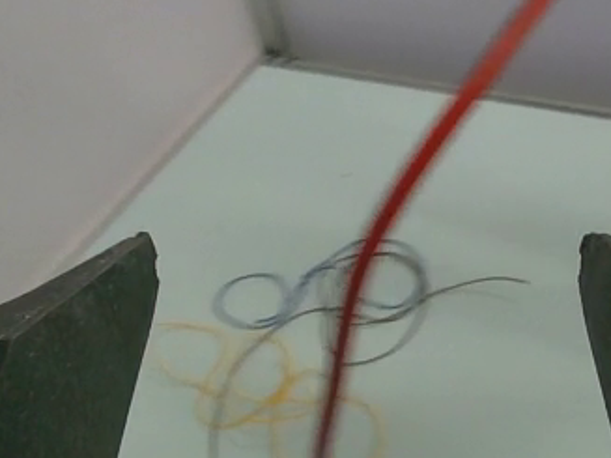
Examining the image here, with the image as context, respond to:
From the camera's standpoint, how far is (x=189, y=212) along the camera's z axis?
875 mm

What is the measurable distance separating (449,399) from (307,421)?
0.124 meters

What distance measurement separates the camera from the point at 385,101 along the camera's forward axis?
3.072 feet

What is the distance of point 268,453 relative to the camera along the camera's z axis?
2.088 ft

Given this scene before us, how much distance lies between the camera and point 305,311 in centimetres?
73.1

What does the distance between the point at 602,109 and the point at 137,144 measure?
22.78 inches

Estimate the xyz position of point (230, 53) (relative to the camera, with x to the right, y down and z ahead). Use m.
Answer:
(-0.106, -0.253, 1.045)

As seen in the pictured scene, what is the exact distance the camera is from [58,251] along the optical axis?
87.1 cm

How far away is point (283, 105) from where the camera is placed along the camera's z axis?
0.983 m

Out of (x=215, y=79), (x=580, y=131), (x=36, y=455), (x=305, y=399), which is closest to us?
(x=36, y=455)

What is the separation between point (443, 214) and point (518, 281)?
0.391 feet

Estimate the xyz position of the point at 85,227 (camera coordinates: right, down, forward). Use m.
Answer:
(-0.259, -0.004, 0.895)

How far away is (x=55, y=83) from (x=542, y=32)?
0.572 meters

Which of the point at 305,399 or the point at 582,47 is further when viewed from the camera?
the point at 582,47

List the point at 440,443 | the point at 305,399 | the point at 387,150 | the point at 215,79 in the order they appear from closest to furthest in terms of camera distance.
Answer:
the point at 440,443
the point at 305,399
the point at 387,150
the point at 215,79

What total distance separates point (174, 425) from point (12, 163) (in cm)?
32.8

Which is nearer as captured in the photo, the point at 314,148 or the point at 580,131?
the point at 580,131

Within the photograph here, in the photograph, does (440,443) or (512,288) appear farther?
(512,288)

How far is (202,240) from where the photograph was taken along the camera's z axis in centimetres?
83.6

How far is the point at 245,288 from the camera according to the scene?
0.770 m

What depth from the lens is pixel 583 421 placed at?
0.583 m

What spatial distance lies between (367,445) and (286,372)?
0.353 ft

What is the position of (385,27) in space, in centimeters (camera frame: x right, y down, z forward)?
(11.1, -27.9, 98.5)
